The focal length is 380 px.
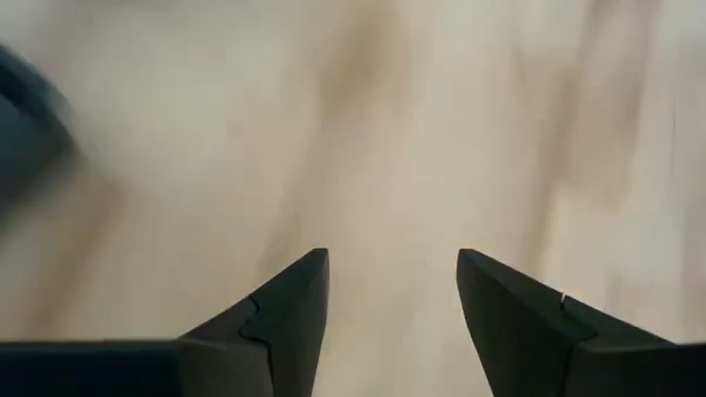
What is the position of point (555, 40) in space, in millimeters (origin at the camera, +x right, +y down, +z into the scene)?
(128, -100, 238)

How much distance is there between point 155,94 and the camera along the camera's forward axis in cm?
18.2

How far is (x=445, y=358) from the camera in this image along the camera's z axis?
0.612ft

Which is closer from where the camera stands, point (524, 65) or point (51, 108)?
point (51, 108)

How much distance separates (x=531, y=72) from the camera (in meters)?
0.229

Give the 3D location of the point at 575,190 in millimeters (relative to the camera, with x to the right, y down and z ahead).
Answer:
(131, -5, 220)

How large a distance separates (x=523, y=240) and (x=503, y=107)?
78mm

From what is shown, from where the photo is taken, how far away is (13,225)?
0.527 feet

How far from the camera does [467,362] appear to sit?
0.189 metres

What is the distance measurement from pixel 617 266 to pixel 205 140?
23.7 cm

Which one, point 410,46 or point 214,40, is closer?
point 214,40

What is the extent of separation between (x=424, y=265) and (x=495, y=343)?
0.369ft

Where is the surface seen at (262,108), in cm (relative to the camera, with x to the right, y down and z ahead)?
(-4.5, -4.5, 19.2)

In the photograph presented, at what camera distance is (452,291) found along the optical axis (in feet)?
0.636

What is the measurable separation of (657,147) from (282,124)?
0.235m

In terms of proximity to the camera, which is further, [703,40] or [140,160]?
[703,40]

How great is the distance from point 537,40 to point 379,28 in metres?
0.102

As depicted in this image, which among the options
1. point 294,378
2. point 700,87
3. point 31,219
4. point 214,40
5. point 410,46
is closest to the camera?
point 294,378

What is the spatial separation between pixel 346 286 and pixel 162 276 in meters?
0.082

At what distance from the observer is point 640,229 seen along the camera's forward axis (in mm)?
225

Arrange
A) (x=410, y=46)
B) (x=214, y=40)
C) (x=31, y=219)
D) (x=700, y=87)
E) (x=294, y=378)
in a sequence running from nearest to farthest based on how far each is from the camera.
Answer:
(x=294, y=378) → (x=31, y=219) → (x=214, y=40) → (x=410, y=46) → (x=700, y=87)

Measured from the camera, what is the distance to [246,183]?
183 millimetres

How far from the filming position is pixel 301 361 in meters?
0.078
